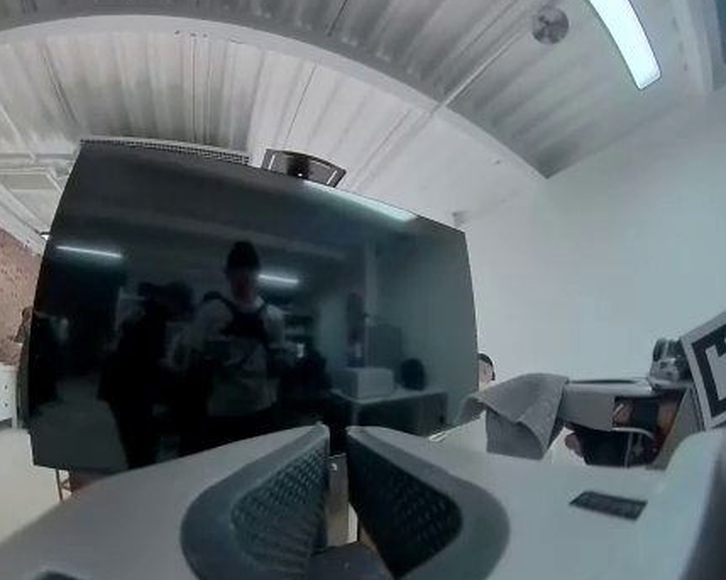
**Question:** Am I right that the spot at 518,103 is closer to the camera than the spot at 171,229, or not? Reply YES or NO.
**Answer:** NO

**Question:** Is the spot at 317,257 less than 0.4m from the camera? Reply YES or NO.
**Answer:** NO

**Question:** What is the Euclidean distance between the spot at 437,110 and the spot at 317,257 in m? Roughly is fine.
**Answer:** 1.5m

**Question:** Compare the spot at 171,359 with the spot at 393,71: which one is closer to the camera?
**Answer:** The spot at 171,359

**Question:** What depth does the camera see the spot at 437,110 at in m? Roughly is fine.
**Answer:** 1.5m

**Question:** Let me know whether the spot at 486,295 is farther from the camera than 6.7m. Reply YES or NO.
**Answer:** NO

